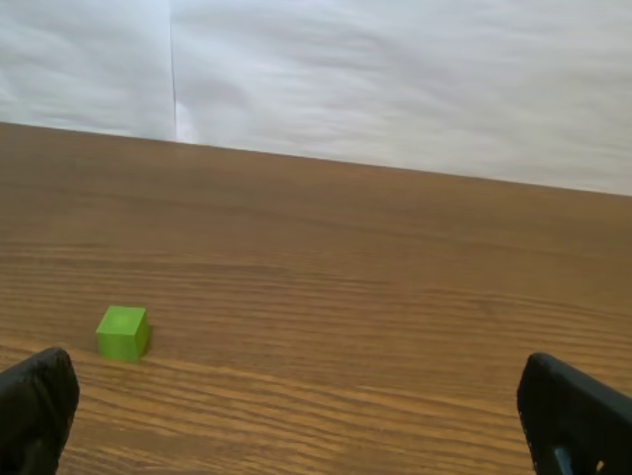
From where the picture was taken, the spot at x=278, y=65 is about 57cm away.
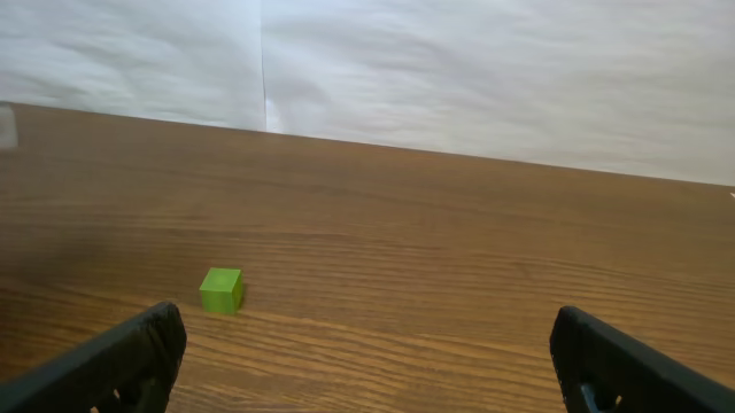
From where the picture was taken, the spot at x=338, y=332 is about 31cm away.
